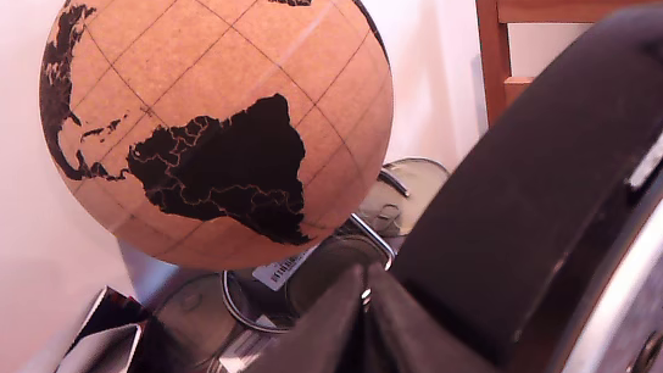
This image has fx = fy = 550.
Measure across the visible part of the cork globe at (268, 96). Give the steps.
Real size ≈ 22.7 cm
Endpoints: (39, 96), (393, 96)
Size in pixels = 393 - 39 = 354 px
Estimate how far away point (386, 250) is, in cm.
48.8
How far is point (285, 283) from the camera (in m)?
0.51
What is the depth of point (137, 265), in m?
0.55
